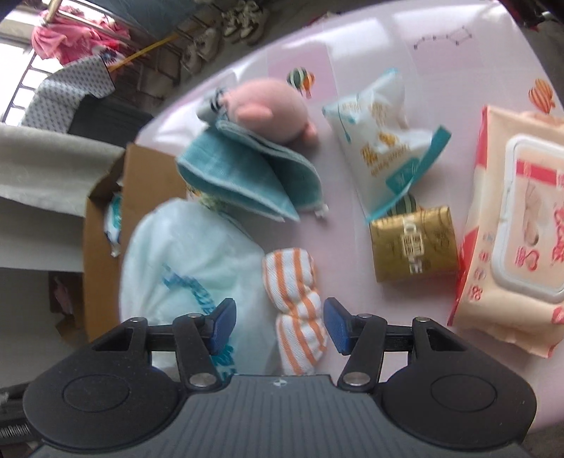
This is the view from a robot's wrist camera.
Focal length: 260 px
From the camera, how far is the table located at x=441, y=46?
Around 19.1 centimeters.
Is the orange-striped rolled cloth located at x=296, y=282 nearer to the camera than the box located at x=102, y=226, or the other way round?
That would be the orange-striped rolled cloth.
Could you check if the pink plush located at x=271, y=106 is closer to the camera than 46 centimeters? Return a boolean.
True
Where along the depth axis is the gold packet located at x=412, y=243, counting from the camera?
Roughly 19.5 centimeters from the viewpoint.
Camera distance of the teal towel located at x=247, y=176?
I'd say 26.3 centimeters.
